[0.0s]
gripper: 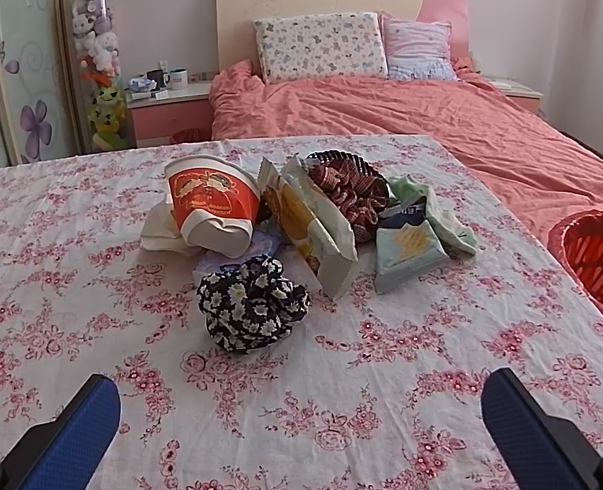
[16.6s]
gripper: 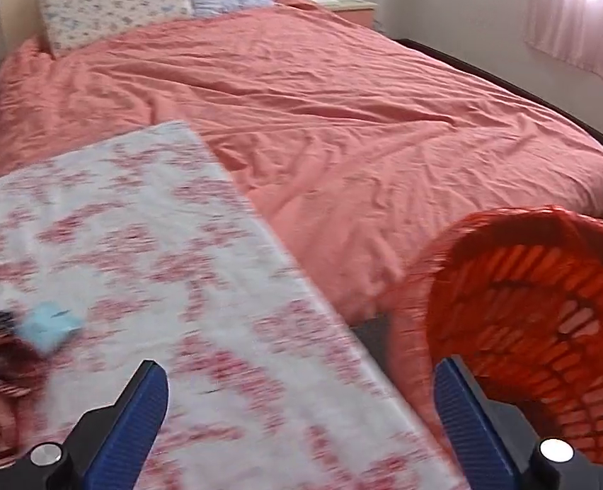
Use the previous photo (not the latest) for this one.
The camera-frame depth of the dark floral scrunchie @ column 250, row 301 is 11 inches.
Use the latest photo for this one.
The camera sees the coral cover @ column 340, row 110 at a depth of 41 inches.
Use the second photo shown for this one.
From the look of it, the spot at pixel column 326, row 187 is 30 inches from the camera.
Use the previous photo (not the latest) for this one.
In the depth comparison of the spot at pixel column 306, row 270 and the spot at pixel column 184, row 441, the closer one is the spot at pixel column 184, row 441.
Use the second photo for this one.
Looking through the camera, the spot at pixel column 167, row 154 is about 15 inches away.
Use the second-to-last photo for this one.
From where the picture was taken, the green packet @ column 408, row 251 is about 14 inches away.
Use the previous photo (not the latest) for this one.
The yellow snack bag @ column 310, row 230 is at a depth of 14 inches.
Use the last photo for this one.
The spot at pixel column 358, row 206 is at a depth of 28 inches.
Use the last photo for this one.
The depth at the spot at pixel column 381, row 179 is 30 inches.
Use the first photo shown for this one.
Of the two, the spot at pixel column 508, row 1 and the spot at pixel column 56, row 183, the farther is the spot at pixel column 508, row 1.
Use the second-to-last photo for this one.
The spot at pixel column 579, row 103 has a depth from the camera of 106 inches.
